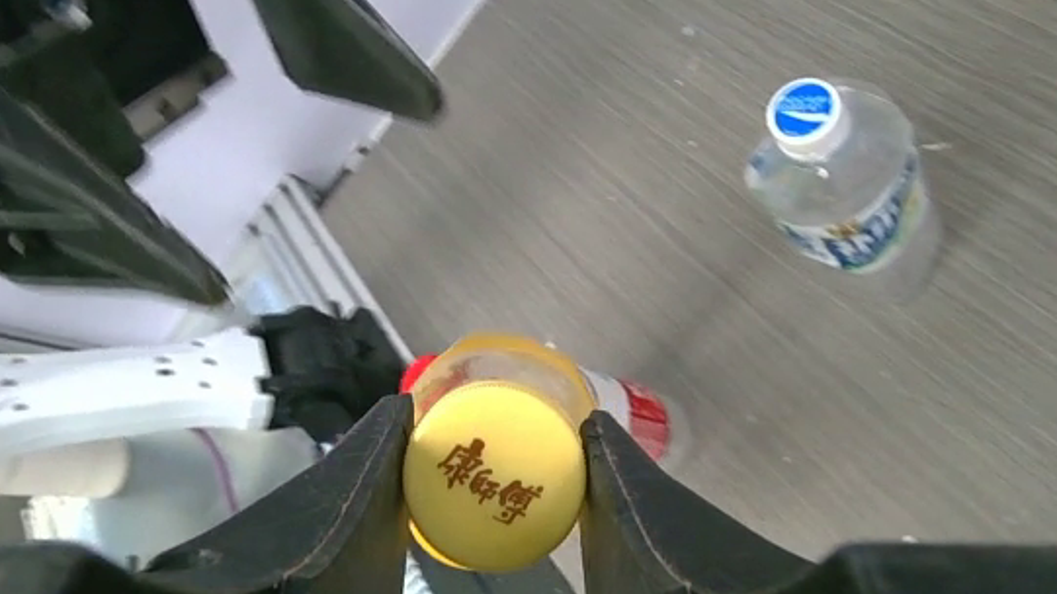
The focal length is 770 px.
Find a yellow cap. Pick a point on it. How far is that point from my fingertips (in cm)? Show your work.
Where the fingertips would meet: at (496, 416), depth: about 14.9 cm
Yellow cap: at (493, 460), depth: about 12.0 cm
Ahead = object depth - fingertip depth = 12.0 - 14.9 = -2.9 cm
Right of the fingertips: about 0.0 cm
Down from the fingertips: about 0.3 cm
Total distance = sqrt(ahead^2 + right^2 + down^2) = sqrt((-2.9)^2 + 0.0^2 + 0.3^2) = 2.9 cm
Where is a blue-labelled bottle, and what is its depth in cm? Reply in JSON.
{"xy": [835, 172], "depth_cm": 33.5}
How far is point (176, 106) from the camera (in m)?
0.26
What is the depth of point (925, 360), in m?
0.45
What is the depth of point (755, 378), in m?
0.50
